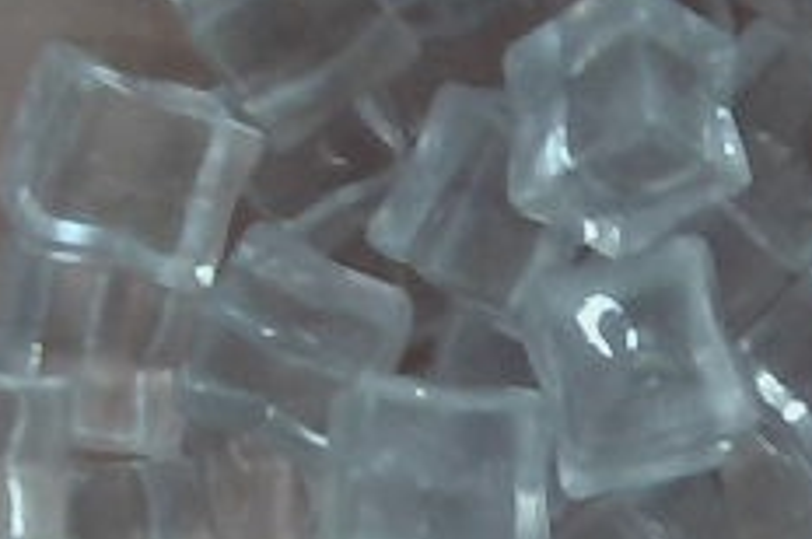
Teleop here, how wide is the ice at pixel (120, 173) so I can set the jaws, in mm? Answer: roughly 27 mm
